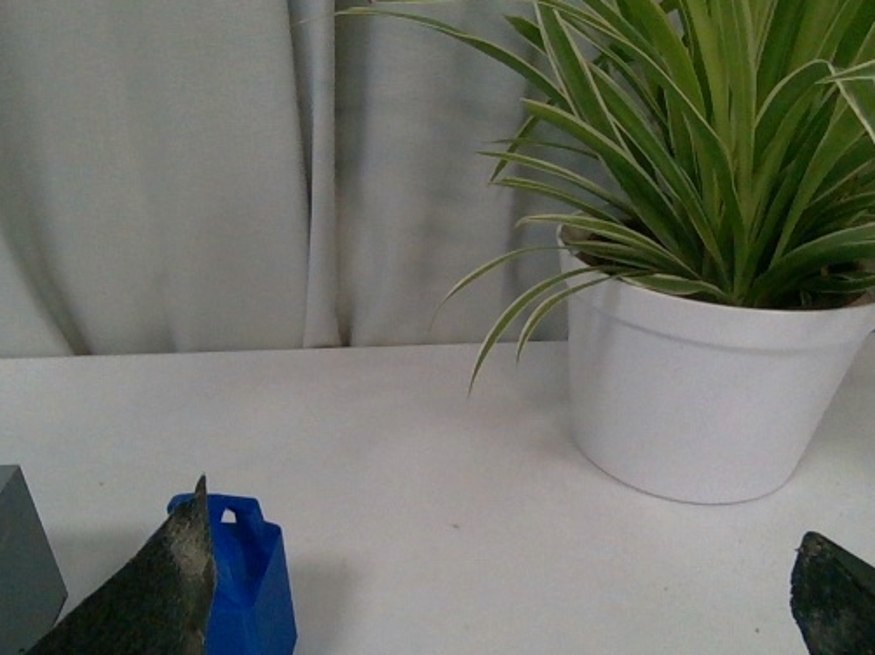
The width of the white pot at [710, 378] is 0.143 meters.
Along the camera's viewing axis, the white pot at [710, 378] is 0.347 meters out.
